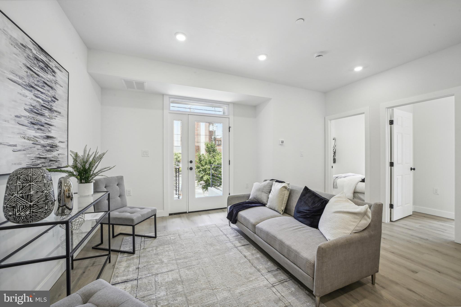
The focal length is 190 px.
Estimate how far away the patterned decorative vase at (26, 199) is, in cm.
109.4
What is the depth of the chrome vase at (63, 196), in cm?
135.9
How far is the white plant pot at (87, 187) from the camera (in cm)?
176.0
